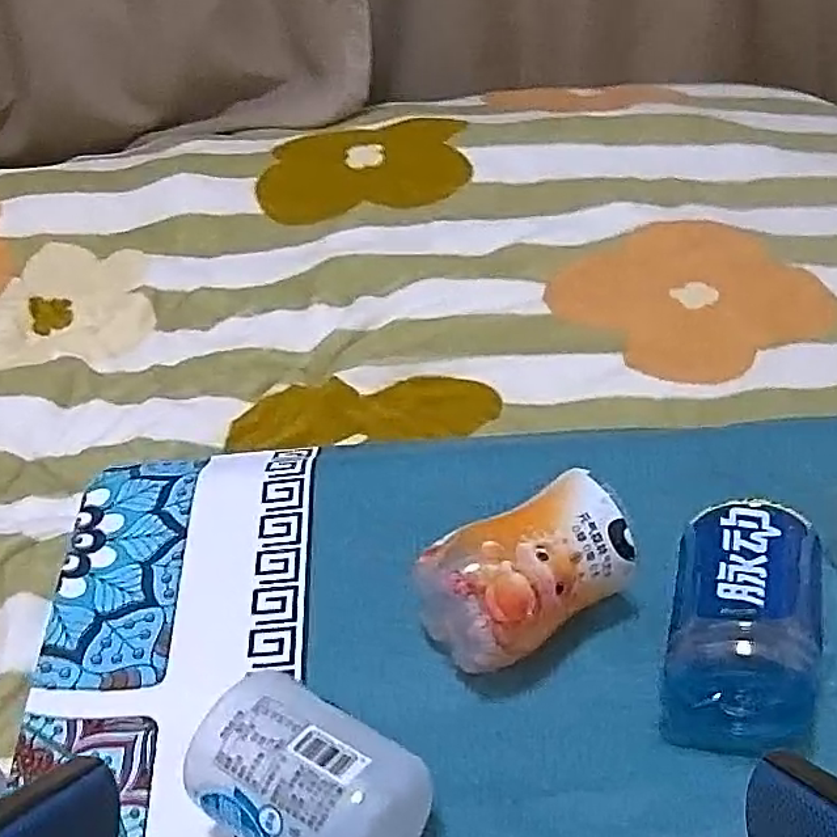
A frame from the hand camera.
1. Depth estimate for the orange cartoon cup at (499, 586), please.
Estimated at 15.0 in.
